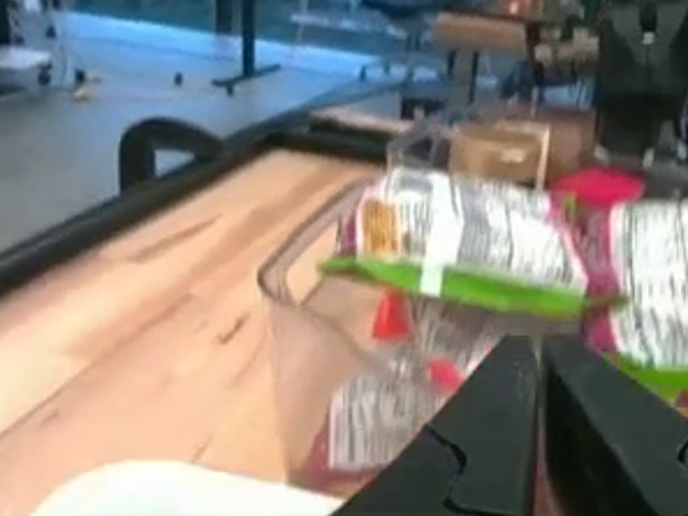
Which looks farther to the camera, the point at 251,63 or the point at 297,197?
the point at 251,63

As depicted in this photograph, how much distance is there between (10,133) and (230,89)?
4.477ft

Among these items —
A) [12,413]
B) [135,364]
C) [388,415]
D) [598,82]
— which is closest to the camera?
[388,415]

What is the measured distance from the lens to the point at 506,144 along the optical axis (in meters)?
0.471

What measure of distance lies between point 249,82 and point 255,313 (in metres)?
4.587

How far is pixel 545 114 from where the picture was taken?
537 mm

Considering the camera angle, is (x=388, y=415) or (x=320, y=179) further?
(x=320, y=179)

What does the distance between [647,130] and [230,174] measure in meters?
0.401

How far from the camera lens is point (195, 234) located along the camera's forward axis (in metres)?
0.610

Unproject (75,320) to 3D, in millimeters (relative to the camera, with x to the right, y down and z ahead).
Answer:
(-157, 37, 482)

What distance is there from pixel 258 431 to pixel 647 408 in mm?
326

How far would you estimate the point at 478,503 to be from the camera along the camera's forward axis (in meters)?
0.060

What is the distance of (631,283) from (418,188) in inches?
4.00

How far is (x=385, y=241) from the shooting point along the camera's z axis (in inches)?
11.49

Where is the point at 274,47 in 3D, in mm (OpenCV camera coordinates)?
(-422, -1338, 4872)

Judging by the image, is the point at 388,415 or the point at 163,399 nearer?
the point at 388,415

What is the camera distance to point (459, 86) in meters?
2.122

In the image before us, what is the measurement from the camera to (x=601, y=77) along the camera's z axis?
53.7 centimetres

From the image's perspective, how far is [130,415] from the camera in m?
0.398

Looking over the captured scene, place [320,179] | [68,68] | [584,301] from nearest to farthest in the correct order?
[584,301]
[320,179]
[68,68]

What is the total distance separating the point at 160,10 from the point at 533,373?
533.8 centimetres

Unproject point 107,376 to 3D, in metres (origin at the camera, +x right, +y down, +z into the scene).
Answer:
(-0.123, 0.063, 0.430)

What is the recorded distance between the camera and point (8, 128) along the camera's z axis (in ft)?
12.908
